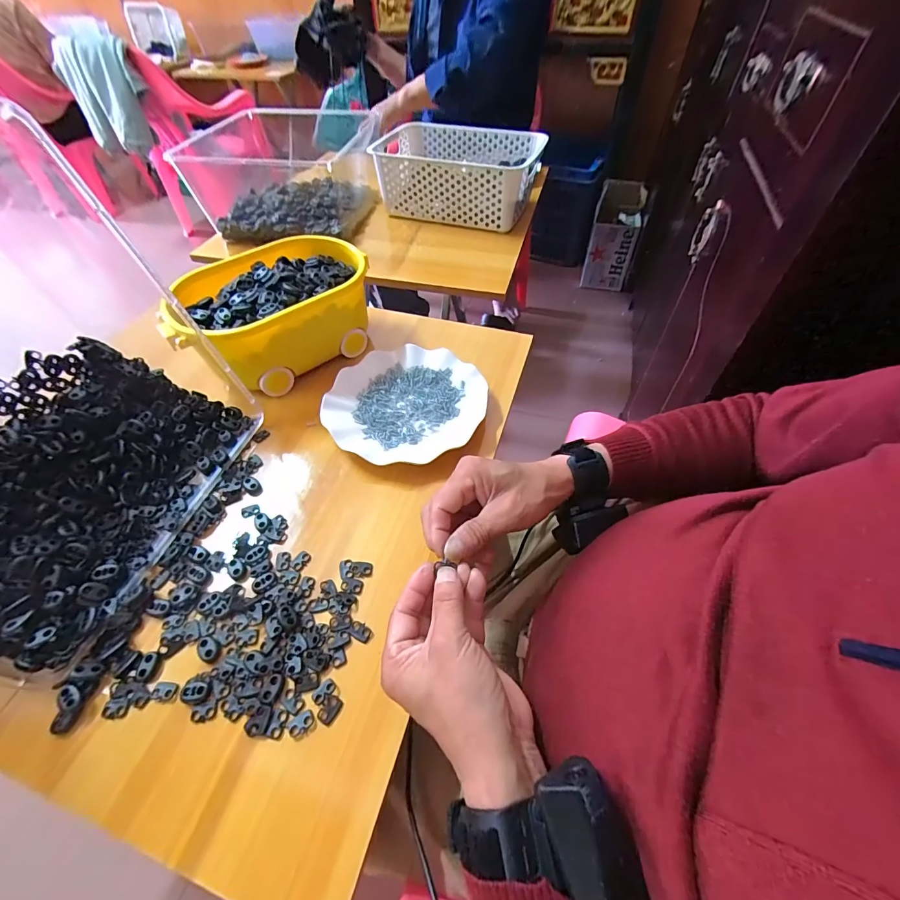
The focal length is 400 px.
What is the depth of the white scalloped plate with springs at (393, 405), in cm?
47.2
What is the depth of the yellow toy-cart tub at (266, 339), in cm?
51.4
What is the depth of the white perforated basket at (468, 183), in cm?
80.4
